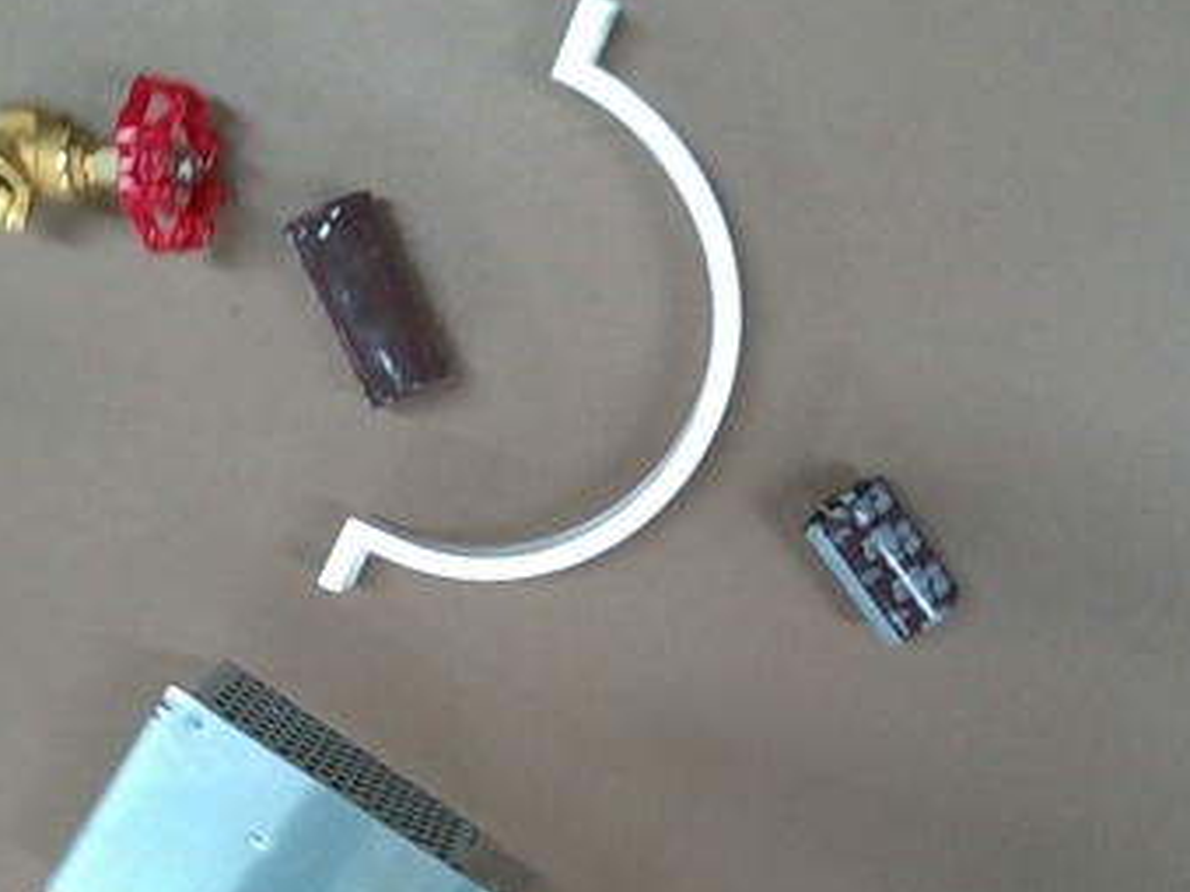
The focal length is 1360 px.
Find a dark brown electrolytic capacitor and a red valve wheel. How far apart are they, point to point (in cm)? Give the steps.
Dark brown electrolytic capacitor: pixel (348, 243), depth ≈ 40.9 cm
Red valve wheel: pixel (169, 138), depth ≈ 38.9 cm
Offset across the image ≈ 5.5 cm
Depth offset = 40.9 - 38.9 = 2.0 cm
Total distance = √(offset across the image² + depth offset²) = √(5.5² + 2.0²) = 5.9 cm
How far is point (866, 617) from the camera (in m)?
0.45
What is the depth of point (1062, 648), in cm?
45.1
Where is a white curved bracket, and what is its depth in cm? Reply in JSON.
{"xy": [579, 68], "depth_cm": 39.2}
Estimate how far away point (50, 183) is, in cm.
40.3
